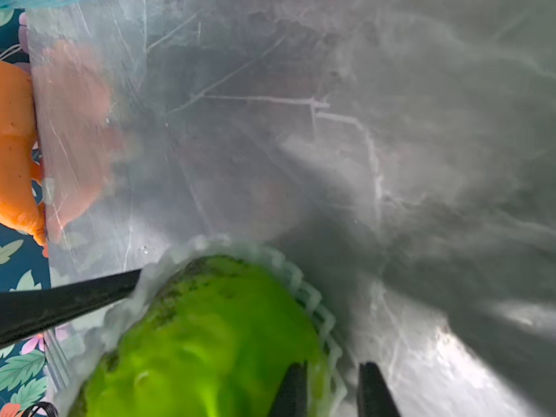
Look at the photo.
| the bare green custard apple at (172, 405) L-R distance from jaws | left 0.038 m |
